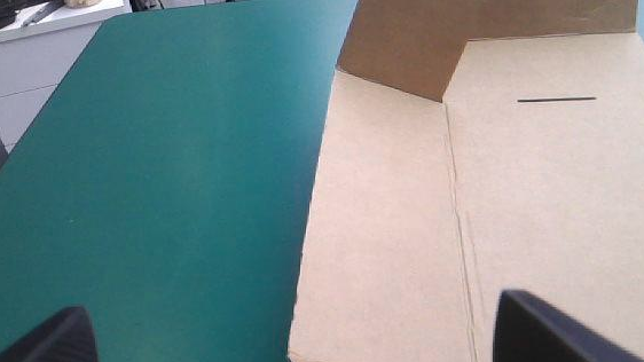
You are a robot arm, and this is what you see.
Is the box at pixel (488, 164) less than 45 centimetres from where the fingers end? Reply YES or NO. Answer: YES
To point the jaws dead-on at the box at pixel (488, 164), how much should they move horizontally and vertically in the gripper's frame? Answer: 15.2 centimetres to the right, 6.0 centimetres down
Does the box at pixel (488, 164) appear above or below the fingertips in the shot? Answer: above
